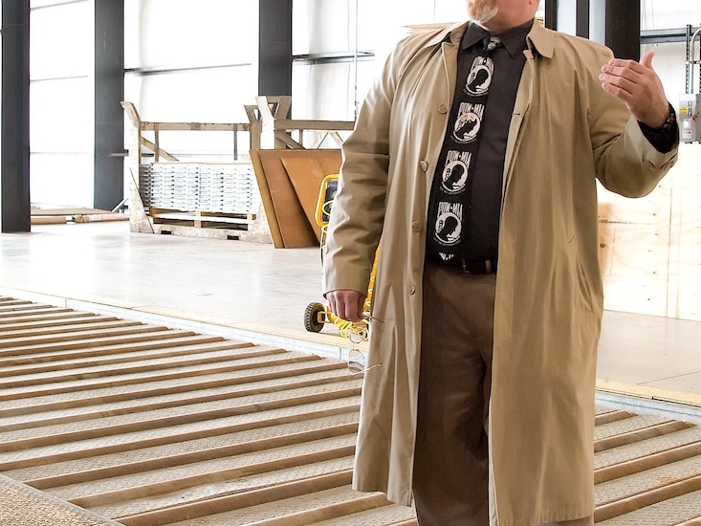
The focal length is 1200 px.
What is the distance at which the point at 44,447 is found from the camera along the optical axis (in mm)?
4986

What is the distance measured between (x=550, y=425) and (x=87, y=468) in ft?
7.57

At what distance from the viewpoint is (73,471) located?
15.1 ft

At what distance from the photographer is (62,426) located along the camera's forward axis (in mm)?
5325

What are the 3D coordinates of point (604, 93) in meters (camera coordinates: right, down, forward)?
(0.65, -0.44, 3.08)

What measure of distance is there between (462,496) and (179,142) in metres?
17.9

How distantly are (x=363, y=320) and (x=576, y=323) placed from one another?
1.92 ft

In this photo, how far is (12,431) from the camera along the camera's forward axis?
5200 millimetres

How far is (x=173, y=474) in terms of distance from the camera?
4630 millimetres

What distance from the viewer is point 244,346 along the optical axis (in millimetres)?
7355

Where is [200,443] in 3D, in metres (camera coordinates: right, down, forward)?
(-0.64, 0.76, 5.09)

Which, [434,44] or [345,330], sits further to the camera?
[345,330]

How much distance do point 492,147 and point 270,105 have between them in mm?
11161

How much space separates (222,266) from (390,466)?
8.40m

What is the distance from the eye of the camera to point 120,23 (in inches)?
794

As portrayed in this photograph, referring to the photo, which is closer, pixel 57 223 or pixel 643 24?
pixel 643 24

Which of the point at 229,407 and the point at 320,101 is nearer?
the point at 229,407

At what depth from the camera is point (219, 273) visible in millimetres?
10765

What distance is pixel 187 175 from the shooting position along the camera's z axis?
607 inches

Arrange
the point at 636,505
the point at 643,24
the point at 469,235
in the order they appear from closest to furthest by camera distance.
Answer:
the point at 469,235 → the point at 636,505 → the point at 643,24

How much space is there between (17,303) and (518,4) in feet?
21.9

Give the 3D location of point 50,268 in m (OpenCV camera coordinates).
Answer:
(-2.80, 0.04, 11.11)

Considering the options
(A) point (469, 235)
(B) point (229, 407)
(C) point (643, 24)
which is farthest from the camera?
(C) point (643, 24)
